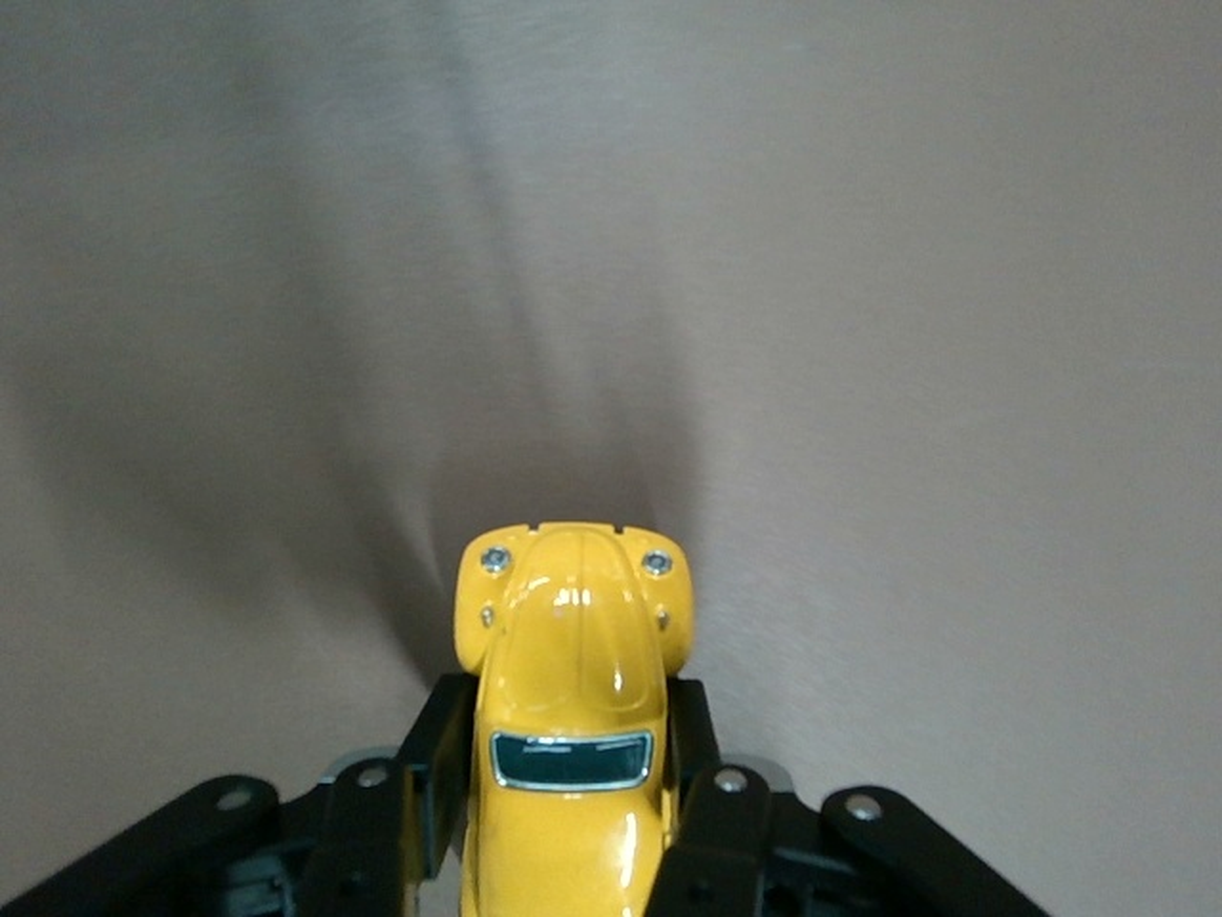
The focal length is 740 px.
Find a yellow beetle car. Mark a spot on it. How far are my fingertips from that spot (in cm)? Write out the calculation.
Where the fingertips would meet: at (570, 746), depth ~ 16.4 cm
Yellow beetle car: at (569, 610), depth ~ 13.7 cm
Ahead = object depth - fingertip depth = 13.7 - 16.4 = -2.7 cm
Right of the fingertips ~ 0.2 cm
Down from the fingertips ~ -3.6 cm
Straight-line distance = sqrt(ahead**2 + right**2 + down**2) = sqrt((-2.7)**2 + 0.2**2 + (-3.6)**2) = 4.5 cm
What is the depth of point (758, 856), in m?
0.095
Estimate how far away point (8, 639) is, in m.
0.155
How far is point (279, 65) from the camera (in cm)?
13.7
